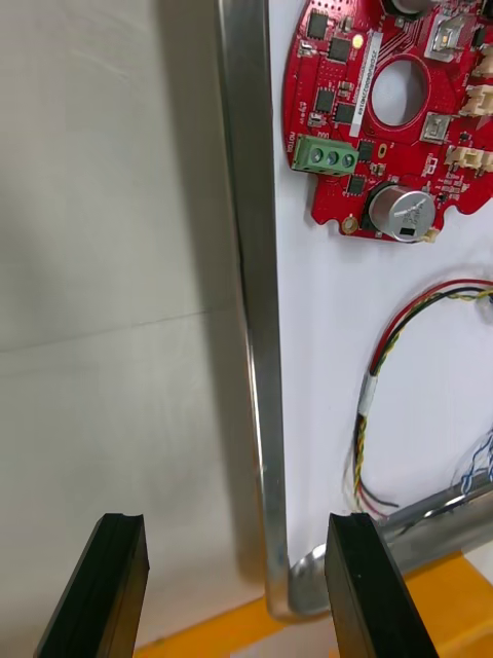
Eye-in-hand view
the red circuit board seen at (386, 113) depth estimate (metres): 0.13
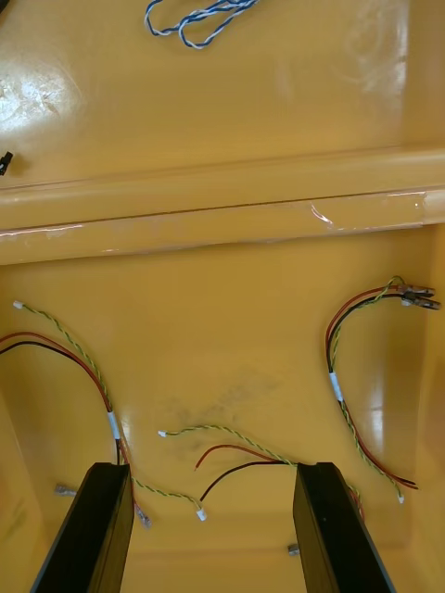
point (285, 214) depth estimate (metres): 0.16
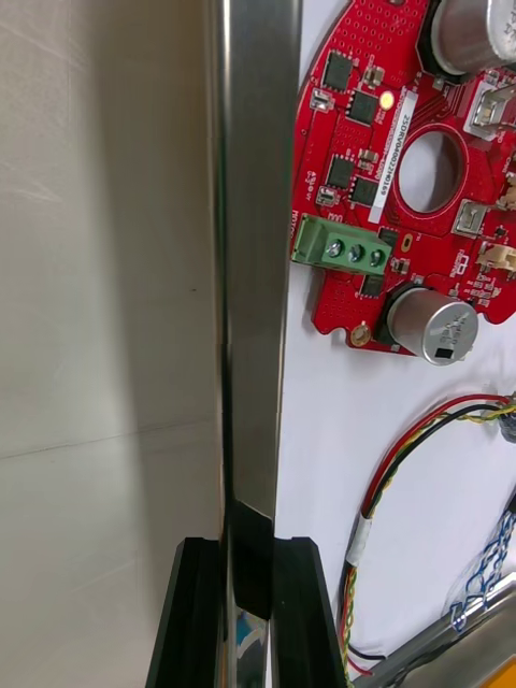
point (161, 405) depth estimate (metres): 0.13
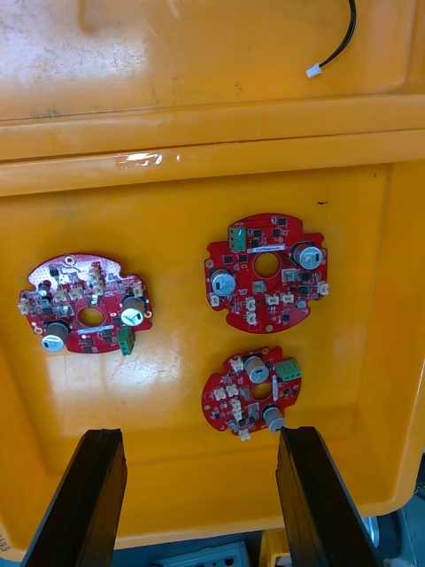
point (401, 229) depth estimate (metres): 0.24
